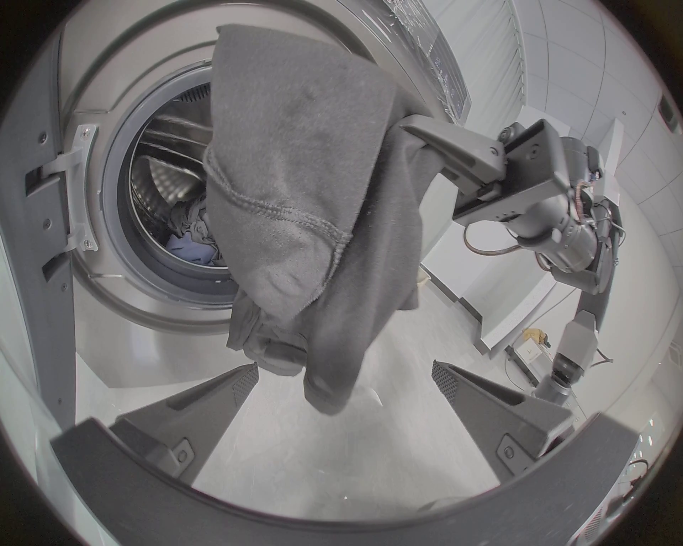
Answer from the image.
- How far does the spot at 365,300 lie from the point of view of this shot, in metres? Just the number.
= 0.098
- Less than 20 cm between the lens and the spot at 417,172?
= yes
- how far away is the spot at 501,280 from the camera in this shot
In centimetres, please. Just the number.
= 180.1
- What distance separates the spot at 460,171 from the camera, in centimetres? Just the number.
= 10.6
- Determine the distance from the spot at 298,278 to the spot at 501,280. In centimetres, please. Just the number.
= 259.5
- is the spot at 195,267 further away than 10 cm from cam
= yes
